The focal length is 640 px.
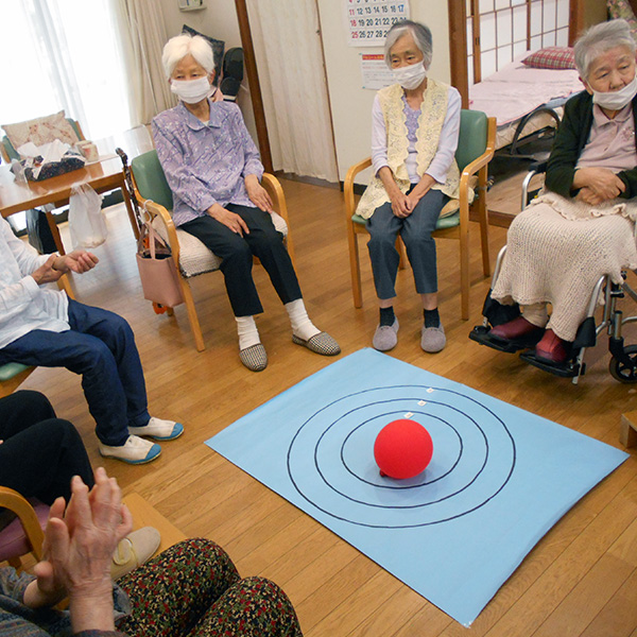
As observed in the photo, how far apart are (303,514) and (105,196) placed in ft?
13.2

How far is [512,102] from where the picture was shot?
434cm

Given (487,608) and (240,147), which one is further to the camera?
(240,147)

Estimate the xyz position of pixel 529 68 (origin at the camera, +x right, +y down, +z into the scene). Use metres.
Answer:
(1.70, -2.02, 5.18)

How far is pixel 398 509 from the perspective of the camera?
1.84 meters

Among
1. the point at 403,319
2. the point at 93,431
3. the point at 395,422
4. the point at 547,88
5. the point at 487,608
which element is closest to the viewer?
the point at 487,608

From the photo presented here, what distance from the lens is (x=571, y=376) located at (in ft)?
6.95

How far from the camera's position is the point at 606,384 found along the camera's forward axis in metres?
2.22

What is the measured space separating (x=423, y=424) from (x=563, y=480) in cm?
48

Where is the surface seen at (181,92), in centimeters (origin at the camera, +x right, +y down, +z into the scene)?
(-57, -94, 267)

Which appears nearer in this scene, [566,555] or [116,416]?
[566,555]

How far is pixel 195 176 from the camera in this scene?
278 centimetres

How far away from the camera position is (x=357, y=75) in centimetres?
407

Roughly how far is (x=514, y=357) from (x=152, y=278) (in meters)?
1.52

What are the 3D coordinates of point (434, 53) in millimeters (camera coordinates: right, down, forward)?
(637, -1450, 3512)

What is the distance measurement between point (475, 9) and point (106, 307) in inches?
127

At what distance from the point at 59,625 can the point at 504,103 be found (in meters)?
4.18

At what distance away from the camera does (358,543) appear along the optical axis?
5.75ft

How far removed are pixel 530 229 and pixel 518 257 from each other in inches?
4.0

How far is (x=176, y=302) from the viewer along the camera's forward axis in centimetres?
278

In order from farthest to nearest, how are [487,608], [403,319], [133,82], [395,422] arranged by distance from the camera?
[133,82], [403,319], [395,422], [487,608]

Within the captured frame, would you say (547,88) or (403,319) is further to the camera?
(547,88)

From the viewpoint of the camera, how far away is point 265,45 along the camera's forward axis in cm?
484
